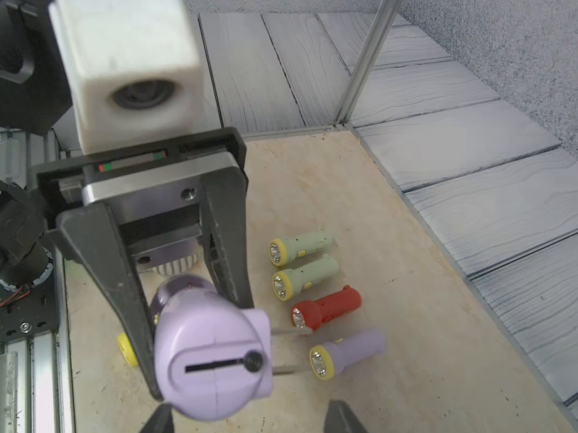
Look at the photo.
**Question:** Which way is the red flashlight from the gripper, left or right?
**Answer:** right

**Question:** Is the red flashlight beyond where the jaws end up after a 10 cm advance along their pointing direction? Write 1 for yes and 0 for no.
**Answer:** 1

